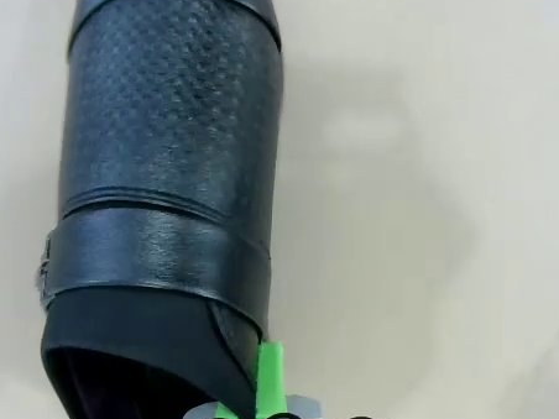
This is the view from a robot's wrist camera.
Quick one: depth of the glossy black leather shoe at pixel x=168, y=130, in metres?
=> 0.122 metres
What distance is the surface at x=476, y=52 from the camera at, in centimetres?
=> 19.6 centimetres
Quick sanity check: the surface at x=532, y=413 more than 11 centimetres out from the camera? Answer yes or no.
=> yes
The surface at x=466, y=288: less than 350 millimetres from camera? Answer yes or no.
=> yes
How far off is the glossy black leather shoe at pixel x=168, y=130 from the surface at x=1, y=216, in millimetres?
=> 142 millimetres
